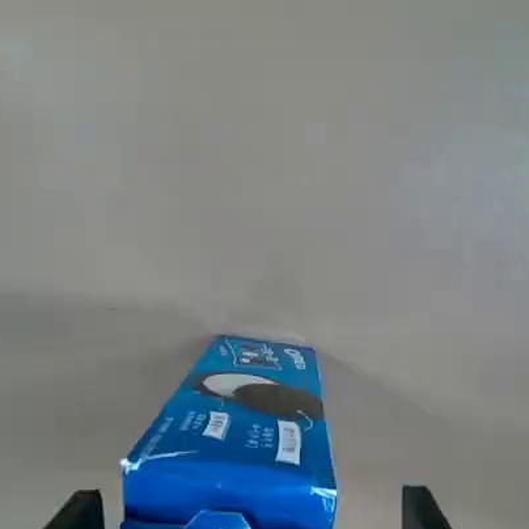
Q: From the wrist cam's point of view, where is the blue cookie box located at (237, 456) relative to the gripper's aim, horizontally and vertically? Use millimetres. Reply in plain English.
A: Roughly 6 mm to the left and 14 mm up.
